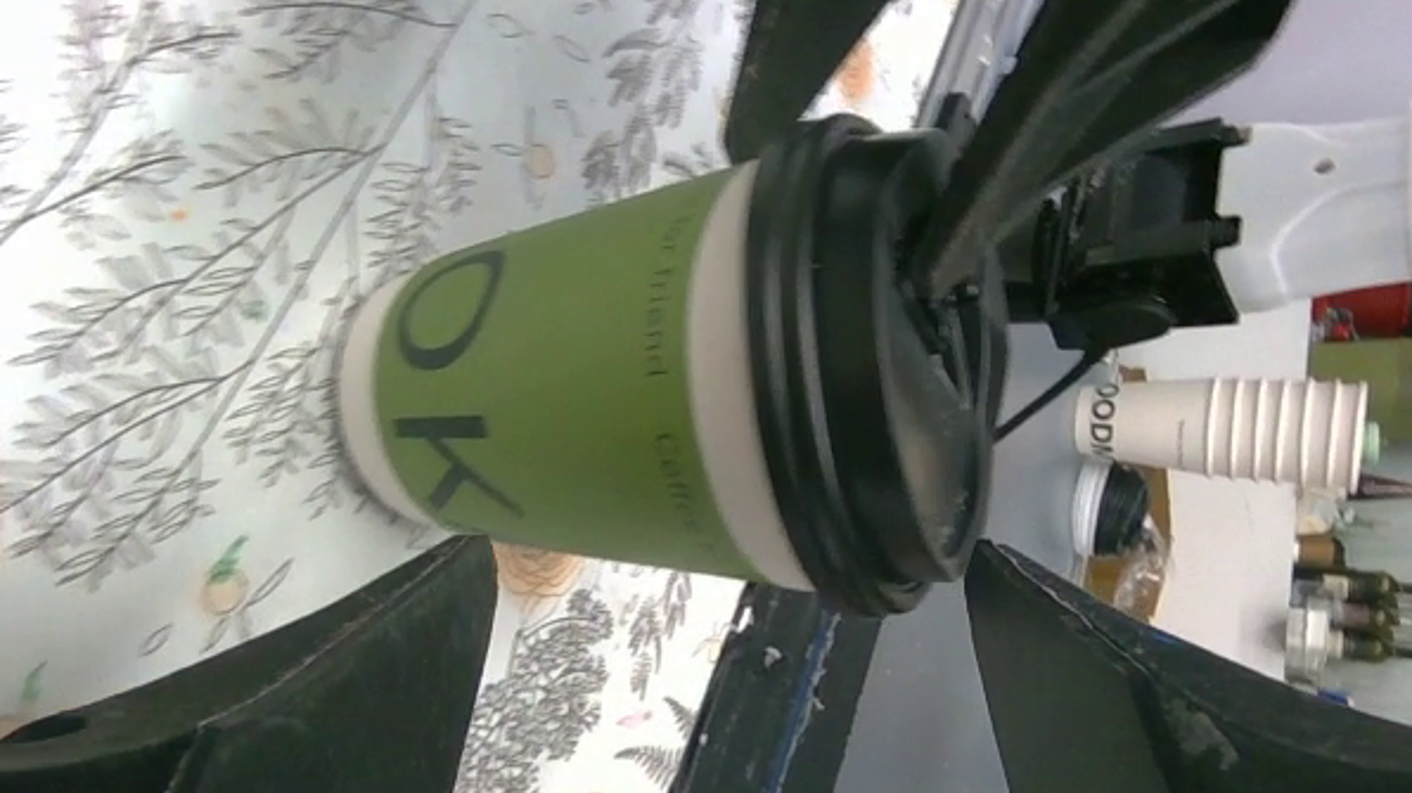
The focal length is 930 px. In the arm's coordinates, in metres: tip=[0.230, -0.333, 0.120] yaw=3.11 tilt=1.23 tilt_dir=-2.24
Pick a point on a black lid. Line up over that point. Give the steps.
Black lid: at (877, 387)
Where the gripper would land: (731, 561)
Gap right in the picture ≈ -0.003 m
Gap up in the picture ≈ 0.027 m
Picture right, in the arm's axes = (cos(yaw), sin(yaw)) = (cos(3.11), sin(3.11)) = (-1.000, 0.032)
Picture up, in the arm's axes = (-sin(yaw), cos(yaw)) = (-0.032, -1.000)
Move = gap right × picture right + gap up × picture up = -0.003 × (-1.000, 0.032) + 0.027 × (-0.032, -1.000) = (0.002, -0.027) m
New position = tip + move = (0.230, -0.333) + (0.002, -0.027) = (0.232, -0.360) m
Length of the move = √(0.002² + (-0.027)²) = 0.027 m
Lined up already (within 0.02 m)? 0.027 ≥ 0.02, so no
